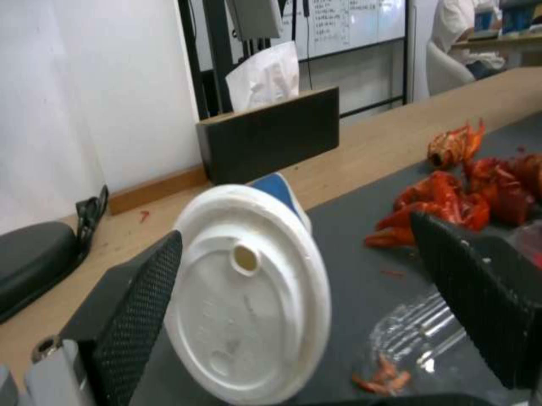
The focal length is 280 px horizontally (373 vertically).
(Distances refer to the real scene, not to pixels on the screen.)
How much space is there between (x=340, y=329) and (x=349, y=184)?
0.20 meters

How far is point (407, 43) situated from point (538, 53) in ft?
5.83

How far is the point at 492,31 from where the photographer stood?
1.33m

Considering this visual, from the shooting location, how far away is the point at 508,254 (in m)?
0.08

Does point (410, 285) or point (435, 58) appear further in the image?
point (435, 58)

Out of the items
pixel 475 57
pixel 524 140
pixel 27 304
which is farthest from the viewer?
pixel 475 57

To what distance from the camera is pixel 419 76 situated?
109.80 inches

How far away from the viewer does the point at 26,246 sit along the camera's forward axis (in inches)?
12.34

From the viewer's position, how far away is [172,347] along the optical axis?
7.72 inches

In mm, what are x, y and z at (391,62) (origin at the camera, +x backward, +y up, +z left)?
(-2976, 1173, -1336)

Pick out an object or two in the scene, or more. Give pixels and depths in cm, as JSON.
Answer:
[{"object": "cup", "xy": [248, 298], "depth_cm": 12.2}]

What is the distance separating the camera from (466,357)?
0.14 metres

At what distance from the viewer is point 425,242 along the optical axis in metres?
0.11

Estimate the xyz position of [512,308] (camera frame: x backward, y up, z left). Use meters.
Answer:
(-0.068, -0.019, -0.061)

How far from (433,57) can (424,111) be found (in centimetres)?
176.0

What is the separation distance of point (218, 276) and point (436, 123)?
50.1cm

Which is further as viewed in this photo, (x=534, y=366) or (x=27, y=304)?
(x=27, y=304)

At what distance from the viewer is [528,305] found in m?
0.07
